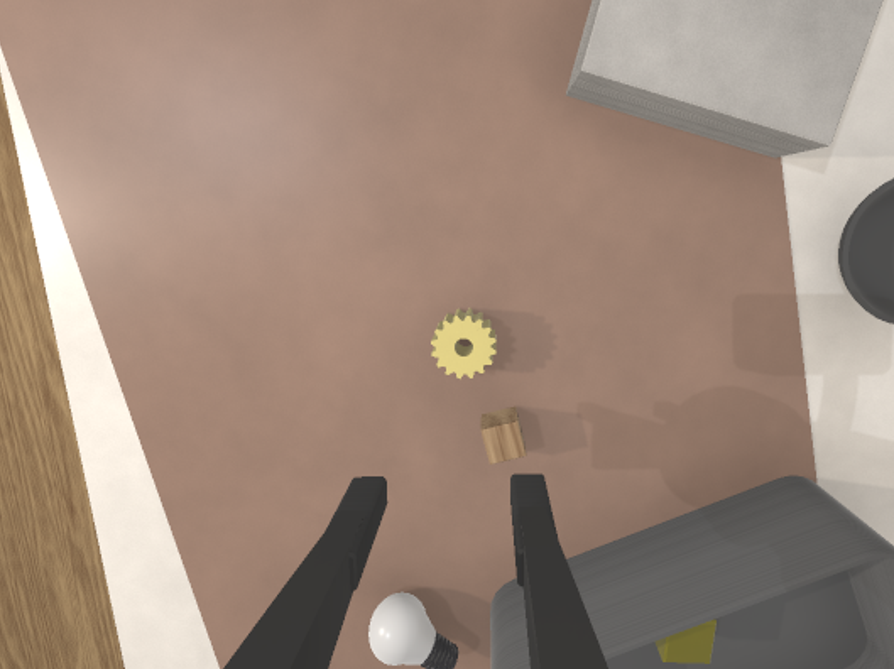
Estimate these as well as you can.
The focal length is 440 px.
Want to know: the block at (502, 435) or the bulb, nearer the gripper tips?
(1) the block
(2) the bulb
(1) the block
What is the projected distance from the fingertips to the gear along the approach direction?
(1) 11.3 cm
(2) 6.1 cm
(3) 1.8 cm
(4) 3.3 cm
(1) 11.3 cm
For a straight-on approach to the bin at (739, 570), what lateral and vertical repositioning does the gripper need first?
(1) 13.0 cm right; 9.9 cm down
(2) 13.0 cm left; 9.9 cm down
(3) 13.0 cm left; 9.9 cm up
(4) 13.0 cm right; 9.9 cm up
(1) 13.0 cm right; 9.9 cm down
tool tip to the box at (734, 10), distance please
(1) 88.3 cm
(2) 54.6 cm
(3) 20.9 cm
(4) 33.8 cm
(3) 20.9 cm
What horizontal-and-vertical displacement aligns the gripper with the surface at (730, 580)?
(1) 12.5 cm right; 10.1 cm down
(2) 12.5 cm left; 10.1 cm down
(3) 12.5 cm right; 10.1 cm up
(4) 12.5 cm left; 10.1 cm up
(1) 12.5 cm right; 10.1 cm down
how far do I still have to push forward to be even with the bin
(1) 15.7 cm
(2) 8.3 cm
(2) 8.3 cm
